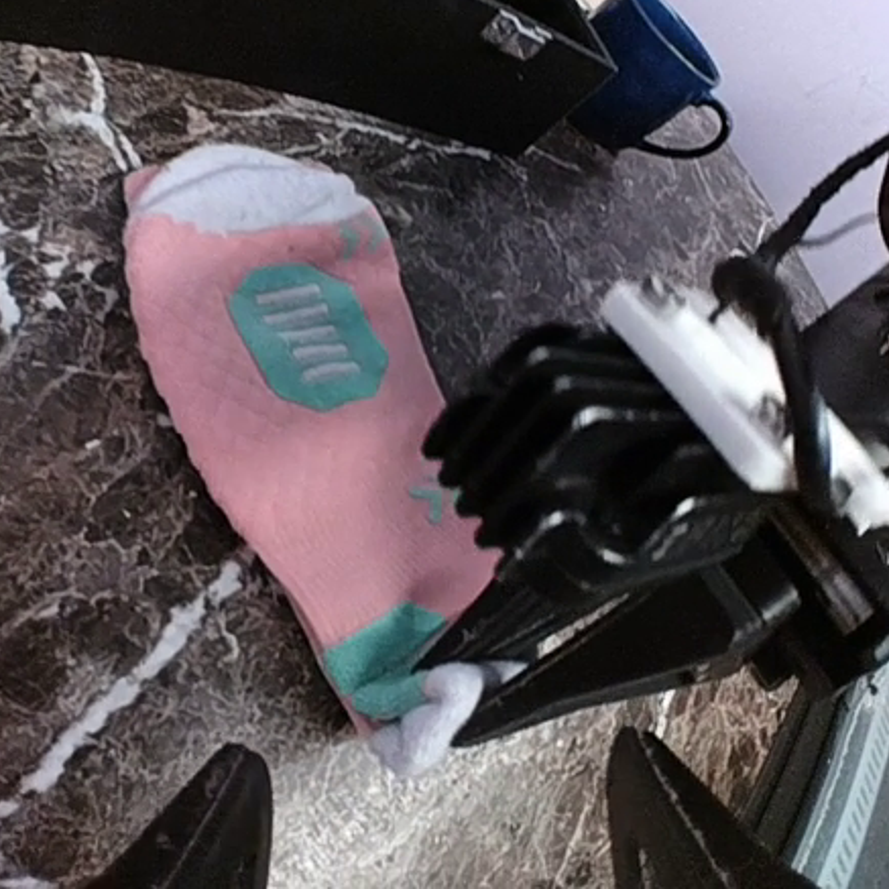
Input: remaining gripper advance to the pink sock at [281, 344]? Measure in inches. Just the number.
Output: 5.1
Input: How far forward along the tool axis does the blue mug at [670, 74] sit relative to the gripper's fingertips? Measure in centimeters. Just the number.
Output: 35.4
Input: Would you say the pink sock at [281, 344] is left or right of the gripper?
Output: left
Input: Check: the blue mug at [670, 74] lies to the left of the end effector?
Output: No
